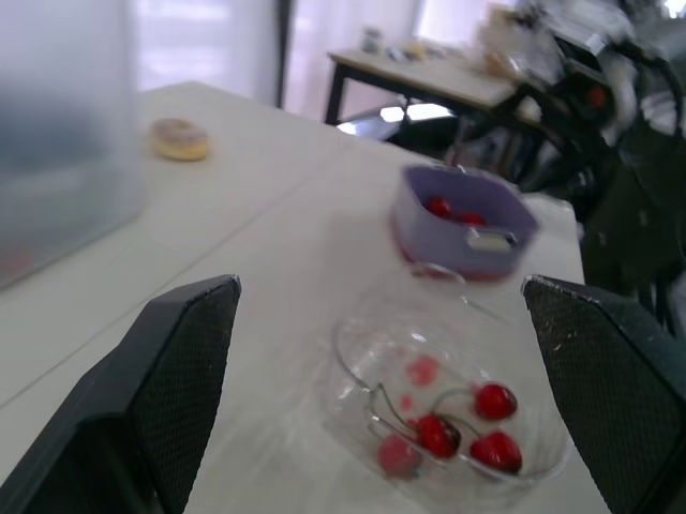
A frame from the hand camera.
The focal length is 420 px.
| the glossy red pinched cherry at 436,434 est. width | 0.031 m |
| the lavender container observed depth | 0.442 m |
